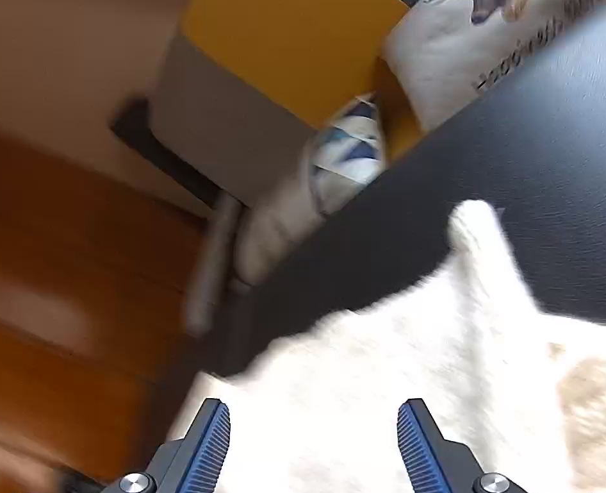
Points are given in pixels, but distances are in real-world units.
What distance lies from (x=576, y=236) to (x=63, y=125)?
1.714 metres

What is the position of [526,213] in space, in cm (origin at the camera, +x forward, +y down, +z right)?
(18.2, -2.1, 11.6)

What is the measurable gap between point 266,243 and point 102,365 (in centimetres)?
84.7

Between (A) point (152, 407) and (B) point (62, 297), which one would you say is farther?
(B) point (62, 297)

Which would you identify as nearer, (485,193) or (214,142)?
(485,193)

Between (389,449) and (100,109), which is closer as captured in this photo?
(389,449)

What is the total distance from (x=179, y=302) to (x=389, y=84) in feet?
3.731

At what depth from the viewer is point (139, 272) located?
147.0 cm

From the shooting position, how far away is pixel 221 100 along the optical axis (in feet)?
3.128

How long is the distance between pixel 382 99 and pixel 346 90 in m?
0.083

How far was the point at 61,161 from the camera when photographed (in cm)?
148.7

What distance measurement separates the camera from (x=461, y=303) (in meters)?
0.192

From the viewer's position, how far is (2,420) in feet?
3.134

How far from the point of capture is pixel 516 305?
160mm

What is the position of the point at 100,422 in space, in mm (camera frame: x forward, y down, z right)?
(1135, 585, -707)

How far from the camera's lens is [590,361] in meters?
0.117

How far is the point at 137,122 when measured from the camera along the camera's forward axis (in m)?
1.181
